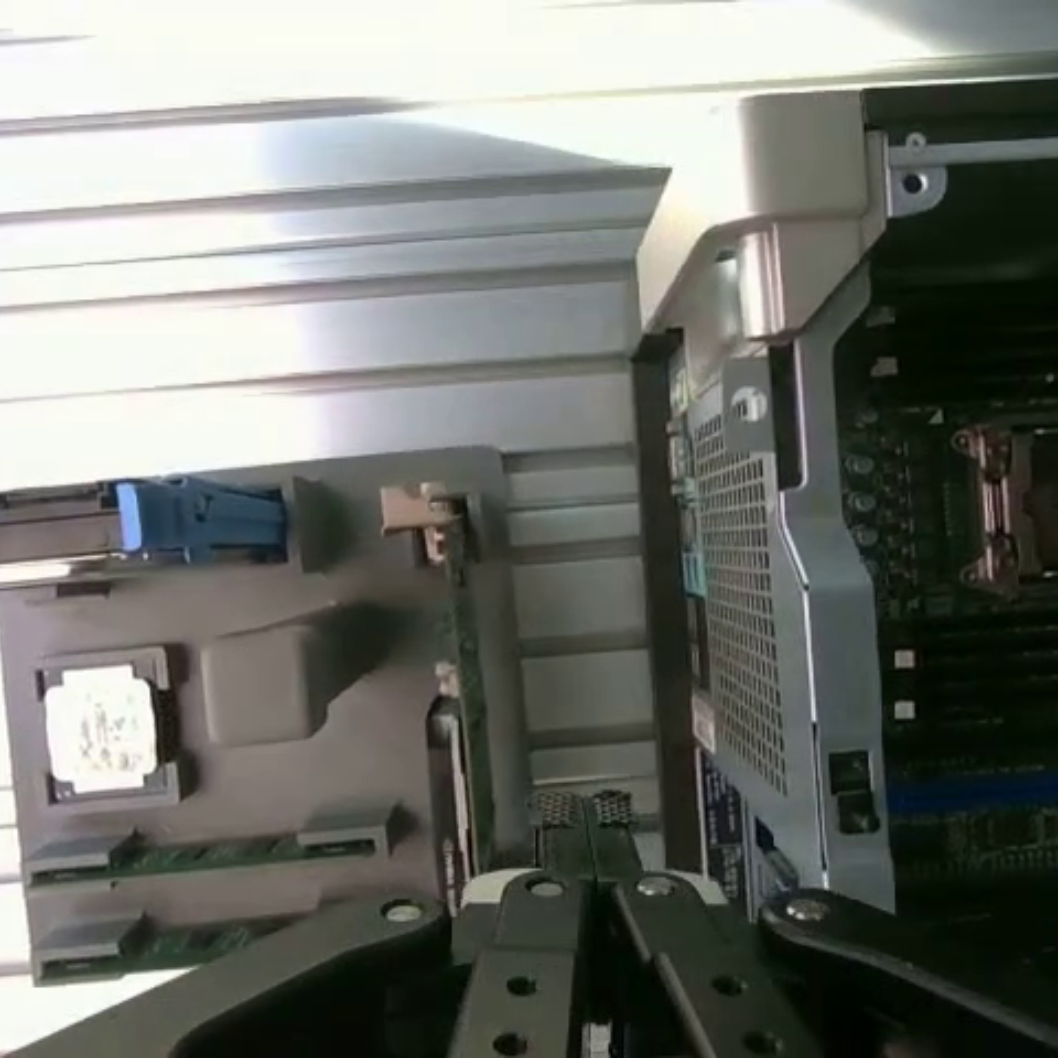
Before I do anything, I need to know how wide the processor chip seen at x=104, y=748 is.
About 45 millimetres
